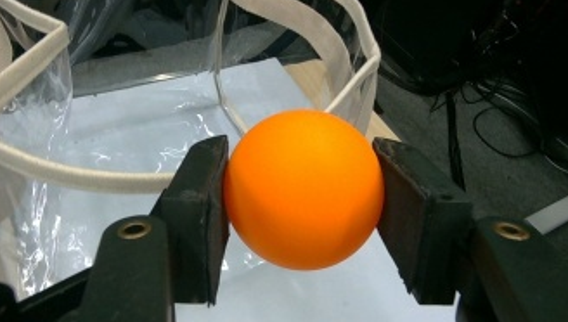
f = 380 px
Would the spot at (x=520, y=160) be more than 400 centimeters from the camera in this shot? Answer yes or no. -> No
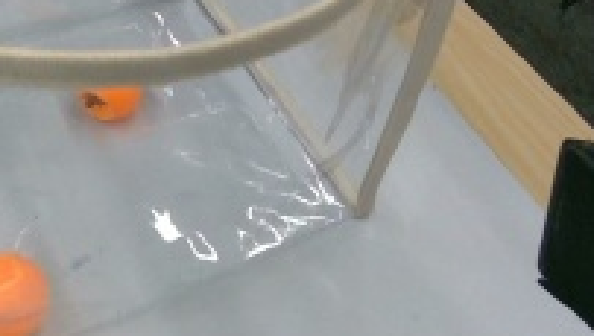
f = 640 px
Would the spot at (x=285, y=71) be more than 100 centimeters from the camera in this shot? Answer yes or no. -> No
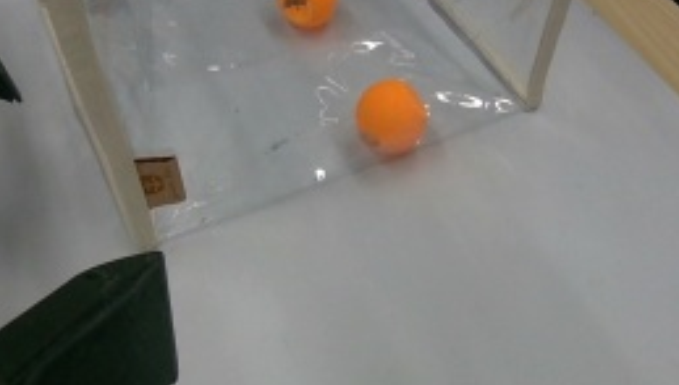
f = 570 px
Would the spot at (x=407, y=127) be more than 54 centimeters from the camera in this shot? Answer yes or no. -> No
